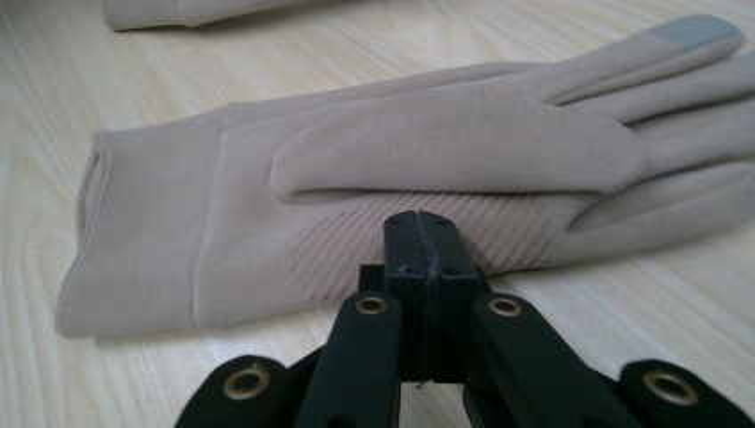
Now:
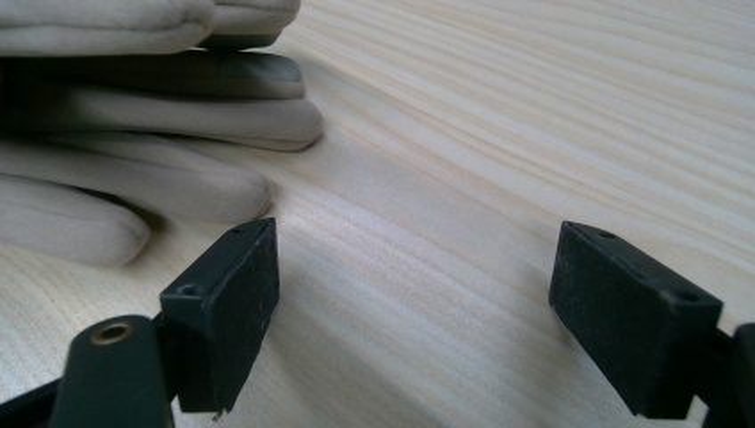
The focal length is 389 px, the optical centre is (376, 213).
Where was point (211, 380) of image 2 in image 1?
on the gripper
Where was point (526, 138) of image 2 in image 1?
out of view
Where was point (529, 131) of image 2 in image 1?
out of view
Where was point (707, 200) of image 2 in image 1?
out of view
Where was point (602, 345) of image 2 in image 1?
on the gripper
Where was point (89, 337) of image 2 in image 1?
on the gripper
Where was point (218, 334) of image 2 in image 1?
on the gripper
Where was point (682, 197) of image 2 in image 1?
out of view
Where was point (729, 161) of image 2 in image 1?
out of view
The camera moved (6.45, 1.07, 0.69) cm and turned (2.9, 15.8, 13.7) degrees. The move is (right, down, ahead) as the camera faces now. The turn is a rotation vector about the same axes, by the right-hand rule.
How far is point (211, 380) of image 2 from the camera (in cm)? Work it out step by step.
Match in image 1: it moves with the camera, so can't triangulate
Depth ≈ 6.1 cm
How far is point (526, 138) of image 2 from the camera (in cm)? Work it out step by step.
Match in image 1: out of view, so can't triangulate
Depth ≈ 13.4 cm
